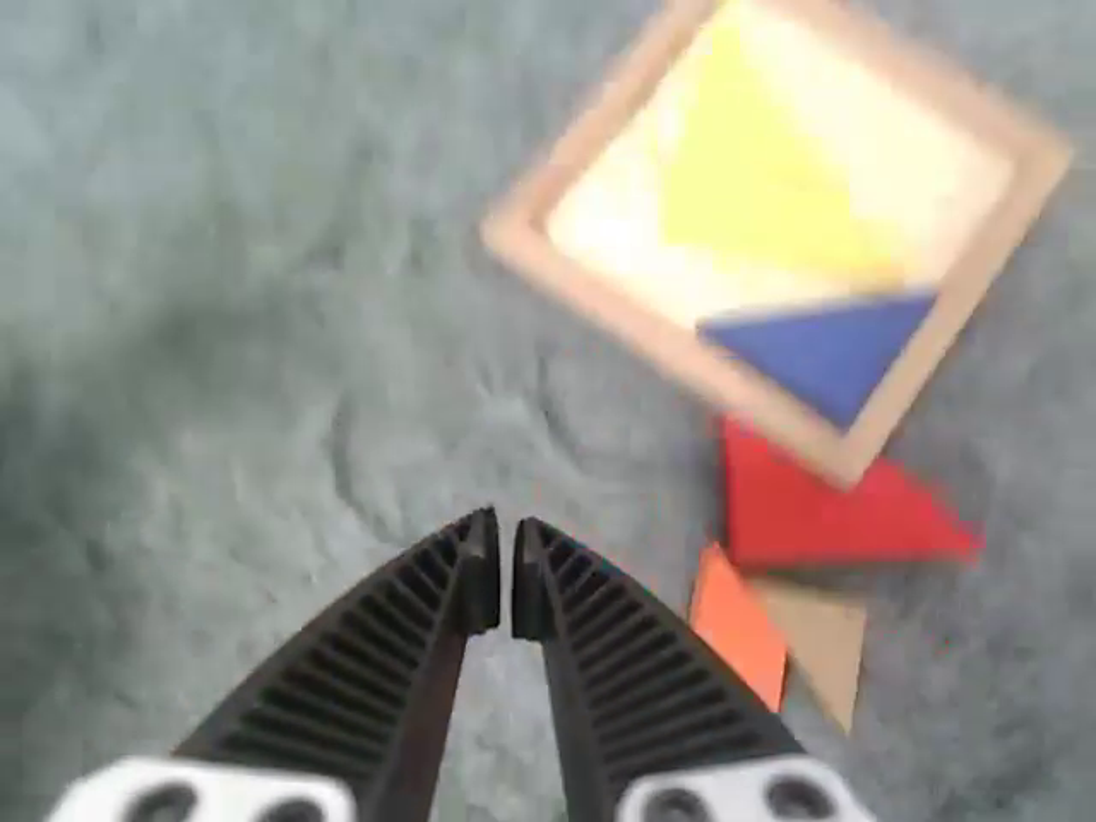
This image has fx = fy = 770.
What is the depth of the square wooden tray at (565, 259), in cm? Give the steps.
Actual size ≈ 12.8 cm
Opposite edges: (606, 80), (965, 323)
Size in pixels = √((965 - 606)² + (323 - 80)²) = 434 px
Distance from the camera = focal length · actual size / size in pixels = 770 · 12.8 / 434 = 22.7 cm
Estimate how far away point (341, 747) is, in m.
0.08
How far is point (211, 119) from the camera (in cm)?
23.6
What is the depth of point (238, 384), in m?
0.22
